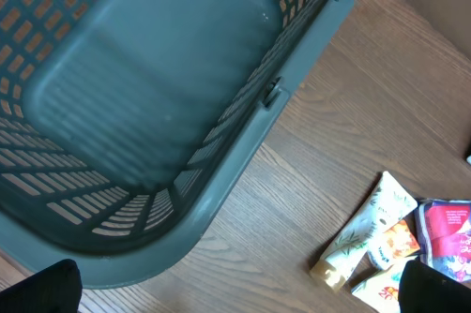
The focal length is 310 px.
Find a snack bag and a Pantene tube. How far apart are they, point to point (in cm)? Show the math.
Snack bag: at (460, 225), depth: about 46.1 cm
Pantene tube: at (390, 202), depth: about 47.7 cm
Gap across the image: about 10.5 cm
Depth gap = 47.7 - 46.1 = 1.6 cm
Total distance = sqrt(gap across the image^2 + depth gap^2) = sqrt(10.5^2 + 1.6^2) = 10.6 cm
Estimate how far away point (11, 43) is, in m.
0.345
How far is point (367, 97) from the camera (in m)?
0.521
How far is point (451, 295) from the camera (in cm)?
7.0
